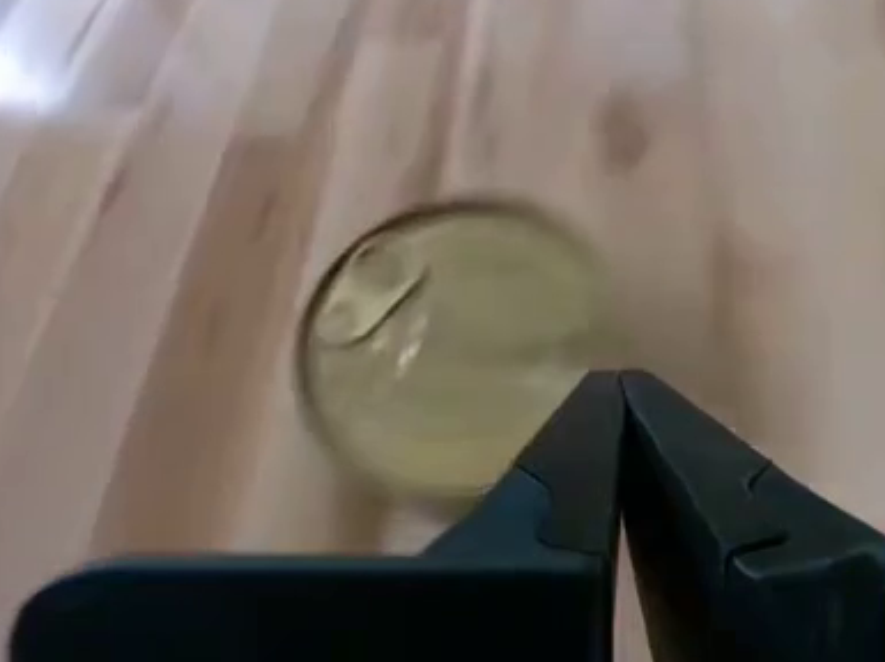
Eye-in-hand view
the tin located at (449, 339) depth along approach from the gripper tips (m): 0.115
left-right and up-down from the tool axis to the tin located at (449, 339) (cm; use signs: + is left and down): +4.4, +4.2
